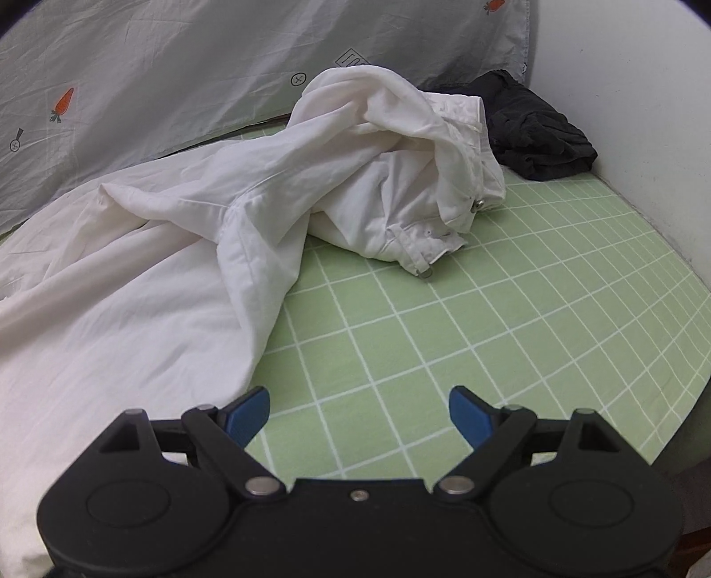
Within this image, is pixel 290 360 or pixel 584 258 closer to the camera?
pixel 290 360

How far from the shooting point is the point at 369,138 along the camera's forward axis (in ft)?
0.816

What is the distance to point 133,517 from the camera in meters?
0.039

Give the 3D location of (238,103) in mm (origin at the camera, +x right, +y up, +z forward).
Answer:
(-205, 342, 446)

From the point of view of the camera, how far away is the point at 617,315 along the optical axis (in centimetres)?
25.2

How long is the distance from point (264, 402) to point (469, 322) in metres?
0.173

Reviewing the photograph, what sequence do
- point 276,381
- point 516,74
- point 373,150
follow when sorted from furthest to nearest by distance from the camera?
point 516,74
point 373,150
point 276,381

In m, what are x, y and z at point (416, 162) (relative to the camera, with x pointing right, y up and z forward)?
(0.044, 0.119, 0.248)

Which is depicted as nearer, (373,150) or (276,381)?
(276,381)

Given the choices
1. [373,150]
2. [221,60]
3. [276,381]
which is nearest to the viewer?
[276,381]

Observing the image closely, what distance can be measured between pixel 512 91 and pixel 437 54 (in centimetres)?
16.0

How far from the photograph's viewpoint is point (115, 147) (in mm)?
413

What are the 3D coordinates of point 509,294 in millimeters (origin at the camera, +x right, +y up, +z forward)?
(126, 13, 264)

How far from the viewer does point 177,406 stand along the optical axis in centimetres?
19.5

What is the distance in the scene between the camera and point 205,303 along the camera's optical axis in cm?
24.8

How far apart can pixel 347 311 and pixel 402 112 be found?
0.524ft

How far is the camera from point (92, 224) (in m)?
0.259

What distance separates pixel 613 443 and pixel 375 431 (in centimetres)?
14.6

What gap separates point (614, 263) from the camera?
301 millimetres

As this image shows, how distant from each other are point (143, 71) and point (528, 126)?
23.52 inches

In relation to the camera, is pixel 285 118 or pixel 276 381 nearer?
pixel 276 381

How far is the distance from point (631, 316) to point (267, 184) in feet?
1.167

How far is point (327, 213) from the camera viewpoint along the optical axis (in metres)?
0.267
